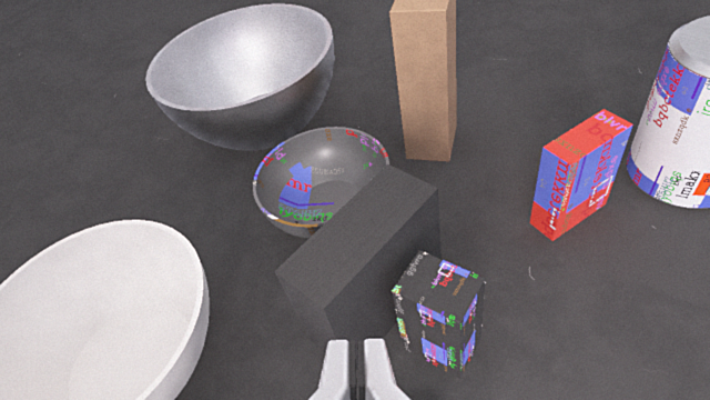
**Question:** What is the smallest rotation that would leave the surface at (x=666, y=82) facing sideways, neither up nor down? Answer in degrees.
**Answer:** 0

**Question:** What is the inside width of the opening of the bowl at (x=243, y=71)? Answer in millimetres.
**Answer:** 164

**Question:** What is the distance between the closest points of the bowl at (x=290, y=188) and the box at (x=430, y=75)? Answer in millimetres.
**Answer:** 28

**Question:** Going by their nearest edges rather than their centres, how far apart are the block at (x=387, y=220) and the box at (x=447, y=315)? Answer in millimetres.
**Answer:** 11

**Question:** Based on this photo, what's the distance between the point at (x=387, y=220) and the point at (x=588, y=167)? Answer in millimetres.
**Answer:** 135

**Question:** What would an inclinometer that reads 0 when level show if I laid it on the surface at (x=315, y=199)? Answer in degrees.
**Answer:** 0

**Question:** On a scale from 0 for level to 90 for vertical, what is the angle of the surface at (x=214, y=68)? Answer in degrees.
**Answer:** 63

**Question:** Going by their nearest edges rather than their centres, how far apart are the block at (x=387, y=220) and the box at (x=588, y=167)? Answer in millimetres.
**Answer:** 75

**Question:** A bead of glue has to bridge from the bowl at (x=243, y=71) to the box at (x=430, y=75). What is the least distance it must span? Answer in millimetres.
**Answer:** 70

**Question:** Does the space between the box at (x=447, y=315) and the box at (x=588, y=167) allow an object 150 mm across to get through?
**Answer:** No.

